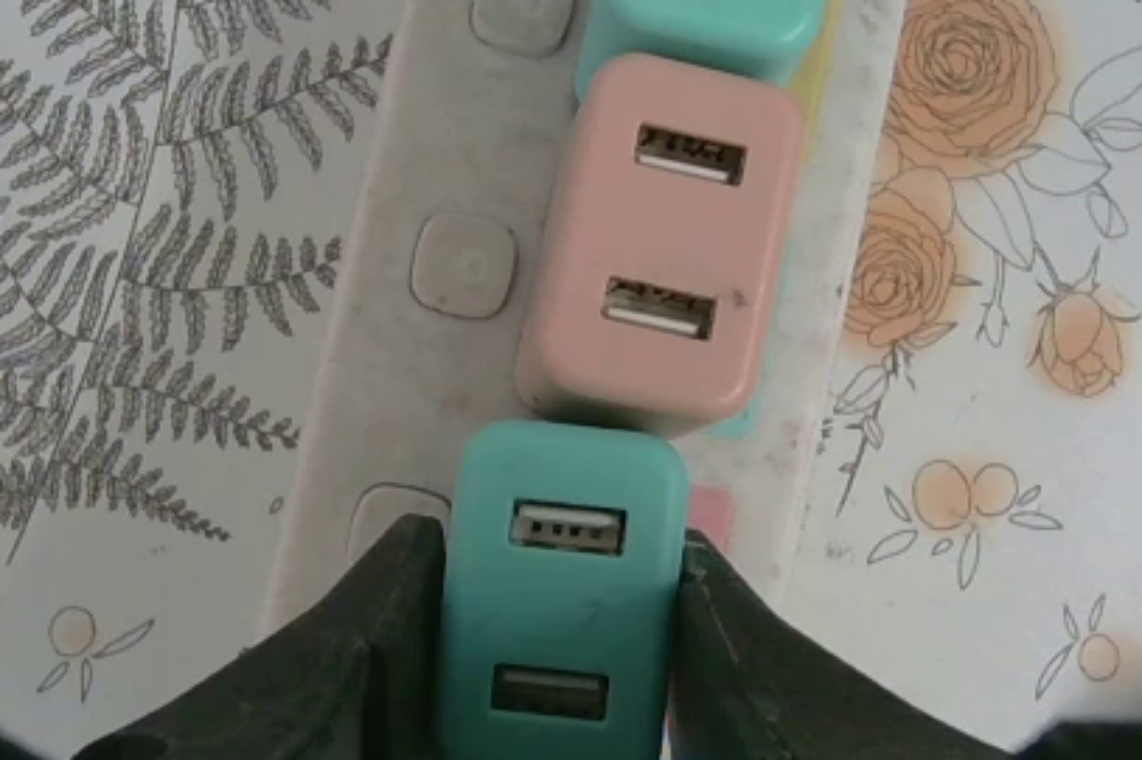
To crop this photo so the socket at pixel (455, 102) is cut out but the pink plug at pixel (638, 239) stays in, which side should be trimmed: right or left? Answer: left
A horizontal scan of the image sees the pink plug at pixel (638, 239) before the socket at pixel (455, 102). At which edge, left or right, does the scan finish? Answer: left
